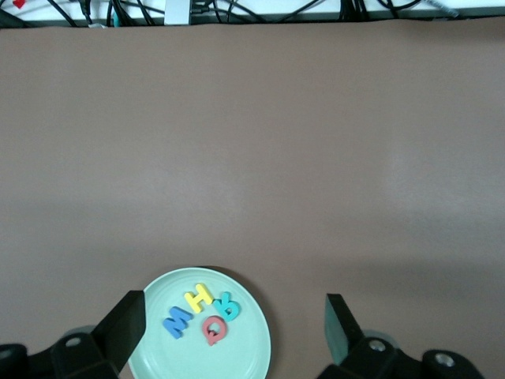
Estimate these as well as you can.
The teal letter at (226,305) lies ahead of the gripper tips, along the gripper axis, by 24.2 cm.
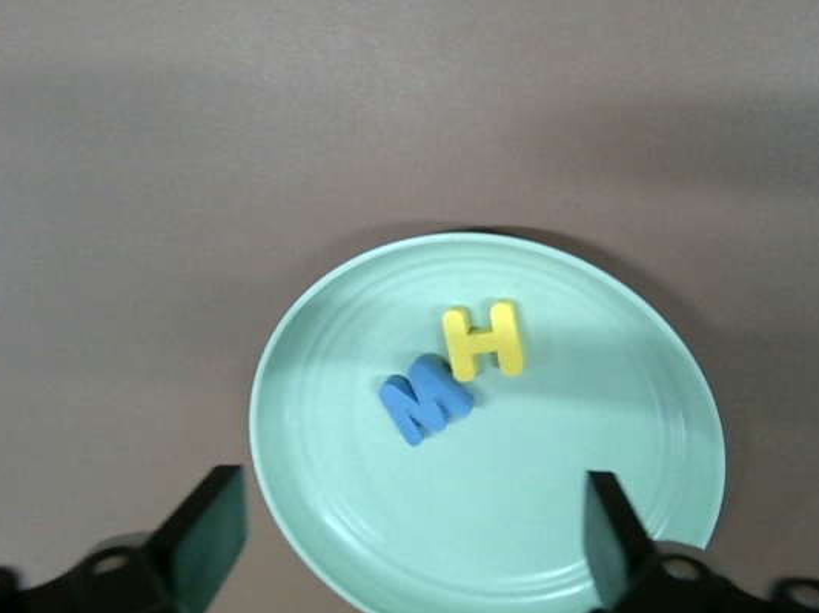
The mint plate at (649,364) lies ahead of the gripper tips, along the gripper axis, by 7.7 cm.
